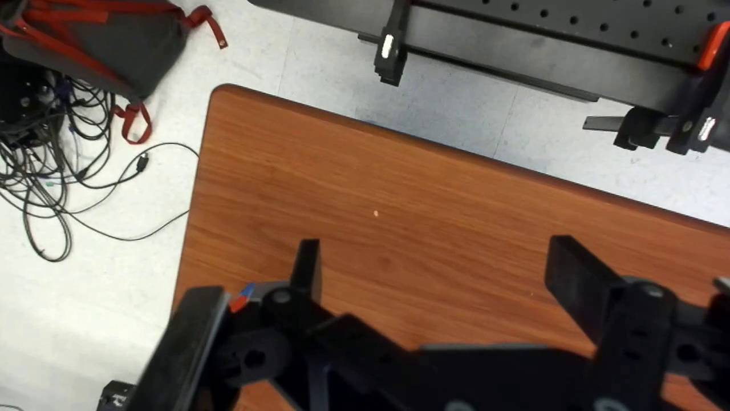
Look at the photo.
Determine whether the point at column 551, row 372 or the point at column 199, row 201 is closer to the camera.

the point at column 551, row 372

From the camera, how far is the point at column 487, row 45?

approximately 40.8 centimeters

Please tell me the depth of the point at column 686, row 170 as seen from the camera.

approximately 99.1 centimeters

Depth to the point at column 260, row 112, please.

approximately 40.8 centimeters

